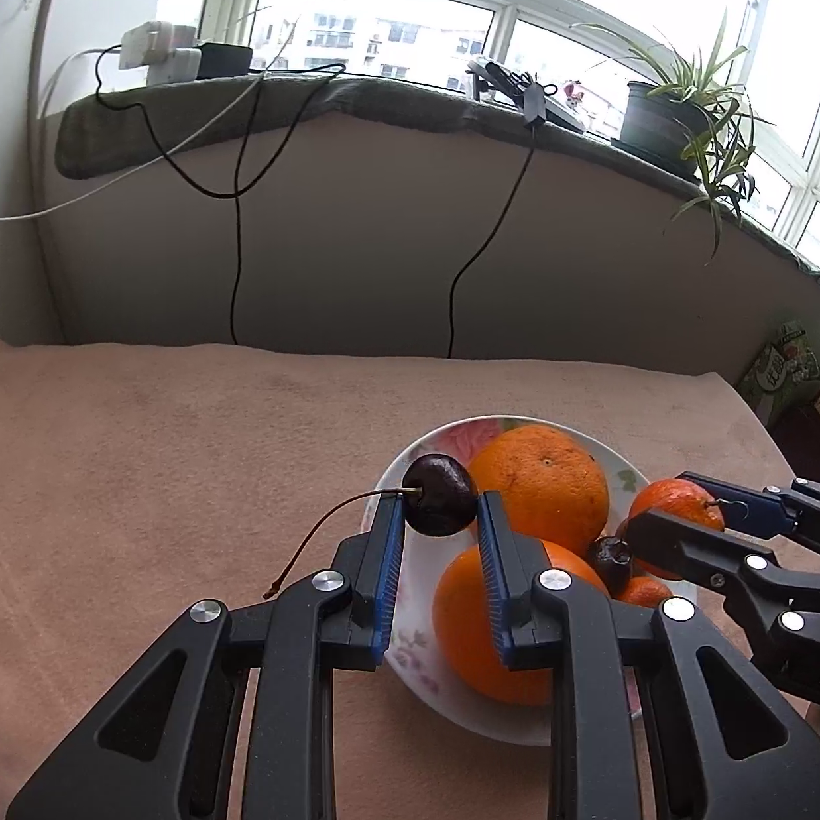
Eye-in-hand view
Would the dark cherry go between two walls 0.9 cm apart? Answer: no
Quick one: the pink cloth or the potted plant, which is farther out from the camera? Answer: The potted plant.
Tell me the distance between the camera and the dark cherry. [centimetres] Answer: About 11.6 cm from the camera.
